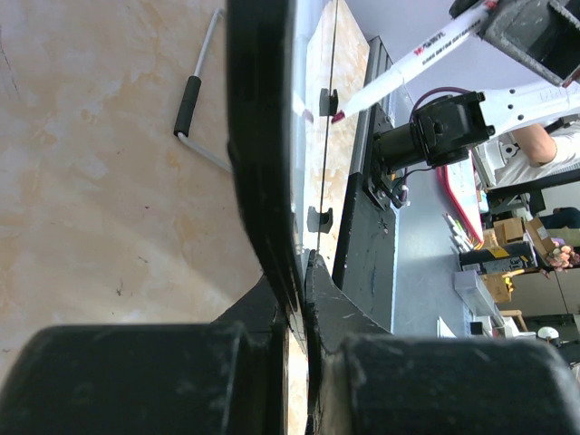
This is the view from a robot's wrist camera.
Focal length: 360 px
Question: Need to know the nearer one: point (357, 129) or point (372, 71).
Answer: point (357, 129)

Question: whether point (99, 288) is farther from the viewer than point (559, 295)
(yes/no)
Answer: no

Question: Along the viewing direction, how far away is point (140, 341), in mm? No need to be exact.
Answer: 34 mm

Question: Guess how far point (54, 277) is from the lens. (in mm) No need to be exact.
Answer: 172 mm

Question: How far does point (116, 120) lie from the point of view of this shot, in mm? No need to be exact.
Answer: 217 mm

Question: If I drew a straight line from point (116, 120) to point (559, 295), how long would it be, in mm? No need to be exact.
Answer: 3251 mm

